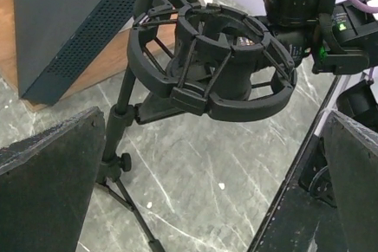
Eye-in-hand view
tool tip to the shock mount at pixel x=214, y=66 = 1.7 inches
